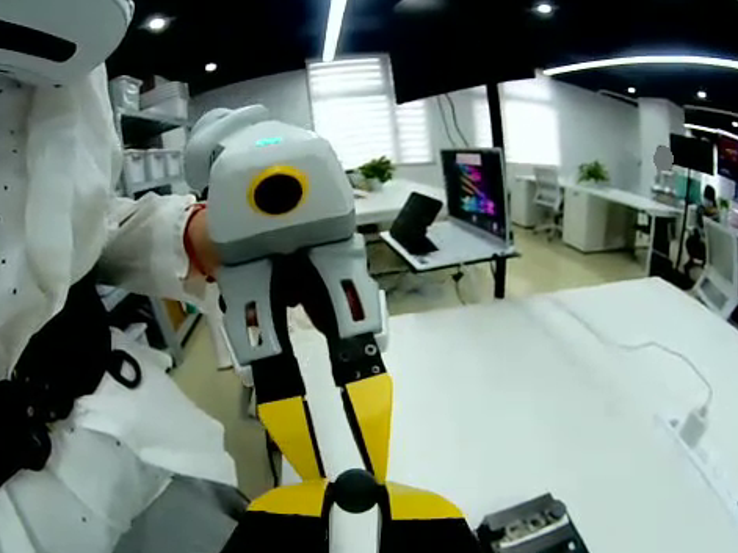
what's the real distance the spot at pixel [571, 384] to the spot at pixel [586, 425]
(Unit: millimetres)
94 mm.
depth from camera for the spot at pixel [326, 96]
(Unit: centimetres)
400.6 cm.
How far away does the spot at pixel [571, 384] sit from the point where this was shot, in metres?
0.460 m.
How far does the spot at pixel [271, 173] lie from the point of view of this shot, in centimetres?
13.9 cm.
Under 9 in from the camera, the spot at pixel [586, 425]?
No.
